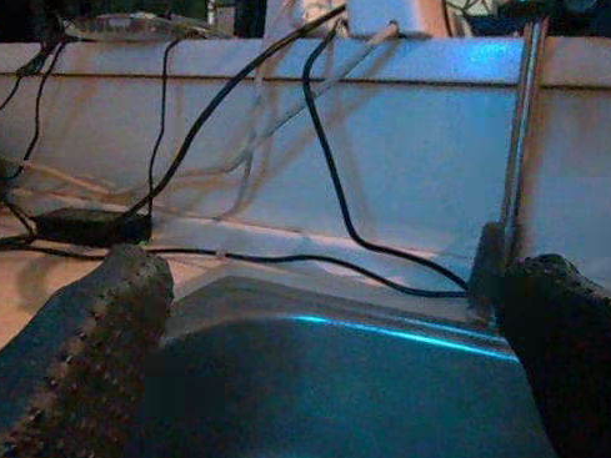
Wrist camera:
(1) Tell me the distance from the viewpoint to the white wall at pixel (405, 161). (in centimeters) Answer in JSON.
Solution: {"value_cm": 45.9}
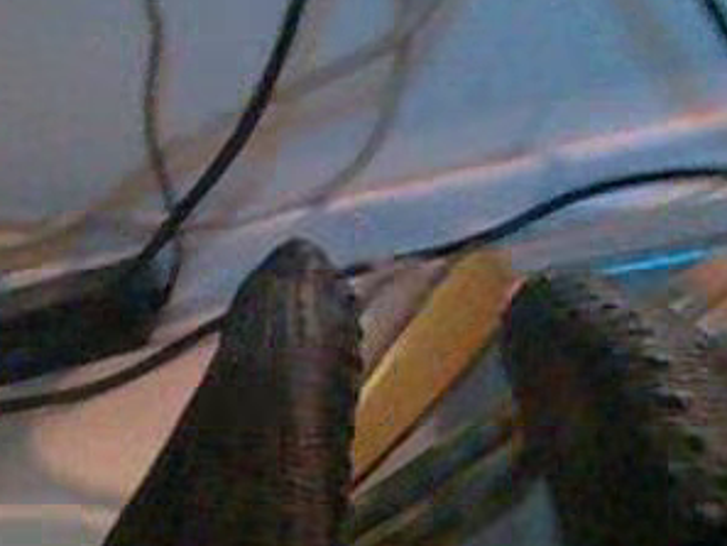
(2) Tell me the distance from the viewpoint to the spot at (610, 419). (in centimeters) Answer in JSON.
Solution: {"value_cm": 7.2}
